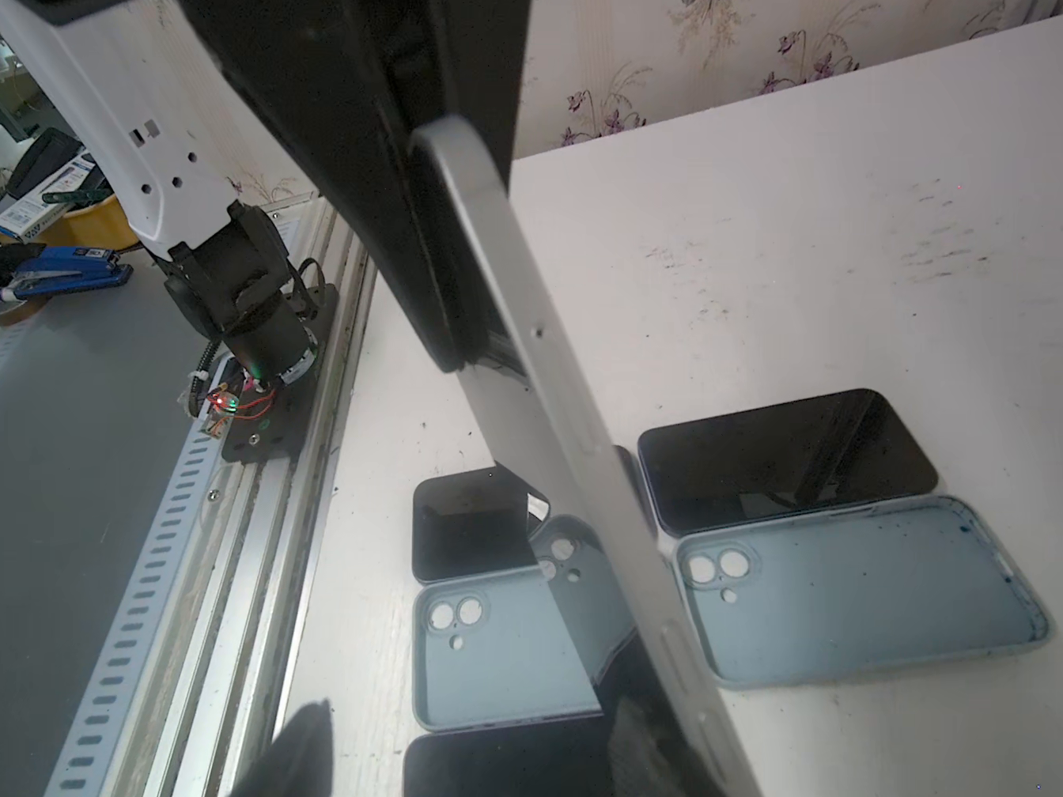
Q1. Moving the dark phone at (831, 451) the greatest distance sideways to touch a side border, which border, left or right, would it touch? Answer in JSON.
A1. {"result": "left"}

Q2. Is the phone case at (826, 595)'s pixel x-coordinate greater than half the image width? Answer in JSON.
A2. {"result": "yes"}

